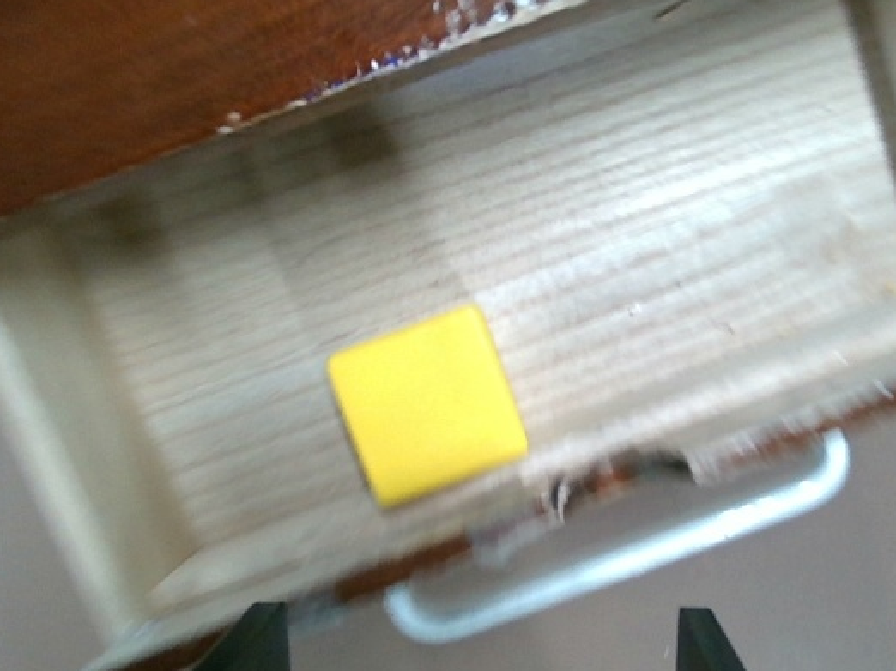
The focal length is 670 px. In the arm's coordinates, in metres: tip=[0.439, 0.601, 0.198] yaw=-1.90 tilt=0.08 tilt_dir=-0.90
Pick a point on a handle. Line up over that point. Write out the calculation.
Handle: pixel (454, 603)
Spot straight below the gripper: (491, 540)
Error right in the picture ≈ -0.013 m
Error up in the picture ≈ -0.023 m
Picture right, in the arm's axes = (cos(yaw), sin(yaw)) = (cos(-1.90), sin(-1.90)) = (-0.323, -0.946)
Picture up, in the arm's axes = (-sin(yaw), cos(yaw)) = (0.946, -0.323)
Move = error right × picture right + error up × picture up = -0.013 × (-0.323, -0.946) + (-0.023) × (0.946, -0.323) = (-0.018, 0.020) m
Goal = tip + move = (0.439, 0.601) + (-0.018, 0.020) = (0.421, 0.621) m
Length of the move = √((-0.018)² + 0.020²) = 0.027 m
Lined up to begin with (within 0.02 m)? 0.027 ≥ 0.02, so no
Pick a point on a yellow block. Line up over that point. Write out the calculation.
Yellow block: pixel (423, 395)
Spot straight below the gripper: (491, 540)
Error right in the picture ≈ -0.019 m
Error up in the picture ≈ 0.054 m
Picture right, in the arm's axes = (cos(yaw), sin(yaw)) = (cos(-1.90), sin(-1.90)) = (-0.323, -0.946)
Picture up, in the arm's axes = (-sin(yaw), cos(yaw)) = (0.946, -0.323)
Move = error right × picture right + error up × picture up = -0.019 × (-0.323, -0.946) + 0.054 × (0.946, -0.323) = (0.057, 0.001) m
Goal = tip + move = (0.439, 0.601) + (0.057, 0.001) = (0.496, 0.602) m
Length of the move = √(0.057² + 0.001²) = 0.057 m
Lined up to begin with (within 0.02 m)? 0.057 ≥ 0.02, so no
